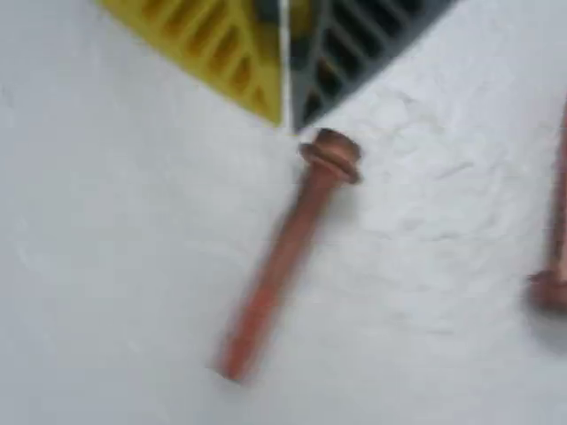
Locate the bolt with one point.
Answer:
[281, 266]

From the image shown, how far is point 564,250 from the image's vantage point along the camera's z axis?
202 millimetres

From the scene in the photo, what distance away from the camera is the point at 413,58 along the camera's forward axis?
0.22 m

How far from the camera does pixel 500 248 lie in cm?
22.4

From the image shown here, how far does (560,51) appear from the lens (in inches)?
8.26

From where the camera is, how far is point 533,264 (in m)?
0.22

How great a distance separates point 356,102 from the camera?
229 mm
